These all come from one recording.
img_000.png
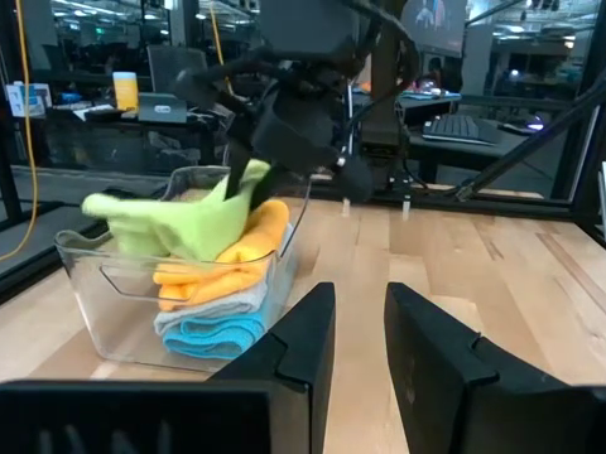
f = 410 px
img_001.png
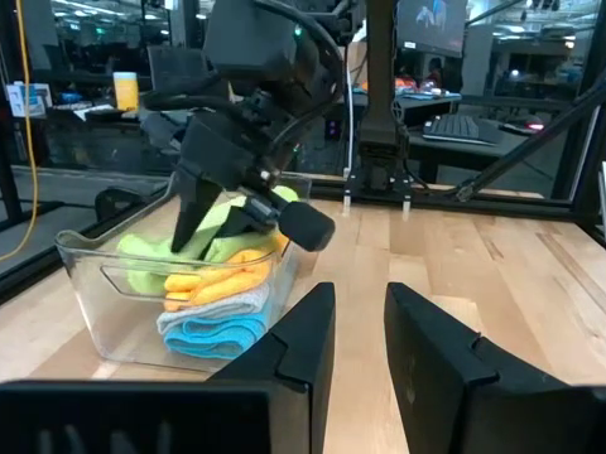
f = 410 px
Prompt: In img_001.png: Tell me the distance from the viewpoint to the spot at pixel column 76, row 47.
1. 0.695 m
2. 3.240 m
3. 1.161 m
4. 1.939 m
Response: 2. 3.240 m

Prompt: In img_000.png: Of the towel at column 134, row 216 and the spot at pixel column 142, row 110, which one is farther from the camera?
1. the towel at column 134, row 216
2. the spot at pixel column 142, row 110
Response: 2. the spot at pixel column 142, row 110

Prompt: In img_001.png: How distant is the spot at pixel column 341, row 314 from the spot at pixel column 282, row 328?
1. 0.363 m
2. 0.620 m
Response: 1. 0.363 m

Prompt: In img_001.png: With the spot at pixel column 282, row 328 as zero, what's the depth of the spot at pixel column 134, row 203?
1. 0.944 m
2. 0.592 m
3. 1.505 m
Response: 2. 0.592 m

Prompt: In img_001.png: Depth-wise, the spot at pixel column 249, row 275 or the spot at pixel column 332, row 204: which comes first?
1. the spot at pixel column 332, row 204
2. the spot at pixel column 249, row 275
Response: 2. the spot at pixel column 249, row 275

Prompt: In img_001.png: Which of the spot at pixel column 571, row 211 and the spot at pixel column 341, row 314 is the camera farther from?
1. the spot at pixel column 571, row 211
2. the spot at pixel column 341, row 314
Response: 1. the spot at pixel column 571, row 211

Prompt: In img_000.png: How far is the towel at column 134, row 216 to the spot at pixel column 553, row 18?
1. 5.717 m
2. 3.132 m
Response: 2. 3.132 m

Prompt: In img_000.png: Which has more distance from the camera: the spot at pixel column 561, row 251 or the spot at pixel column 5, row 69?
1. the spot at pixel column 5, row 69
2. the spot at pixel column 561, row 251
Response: 1. the spot at pixel column 5, row 69

